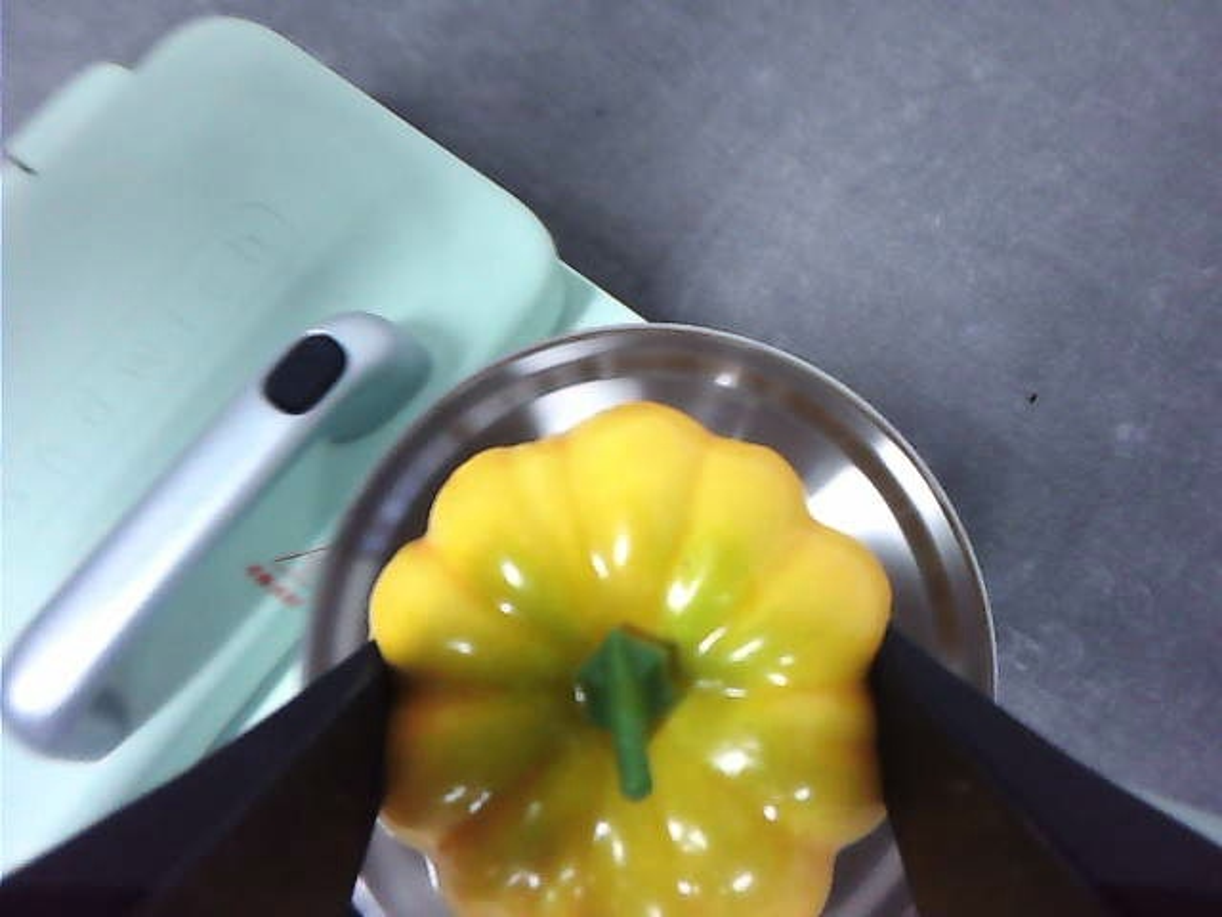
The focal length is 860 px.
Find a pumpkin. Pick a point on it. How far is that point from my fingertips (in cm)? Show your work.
Where the fingertips would meet: pixel (633, 662), depth ≈ 12.3 cm
Pumpkin: pixel (631, 660), depth ≈ 10.3 cm
Ahead = object depth - fingertip depth = 10.3 - 12.3 = -2.0 cm
Right of the fingertips ≈ 0.0 cm
Down from the fingertips ≈ -0.5 cm
Straight-line distance = √(ahead² + right² + down²) = √((-2.0)² + 0.0² + (-0.5)²) = 2.1 cm
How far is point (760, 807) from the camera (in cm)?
9.8
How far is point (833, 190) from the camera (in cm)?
37.9
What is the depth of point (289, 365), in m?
0.22
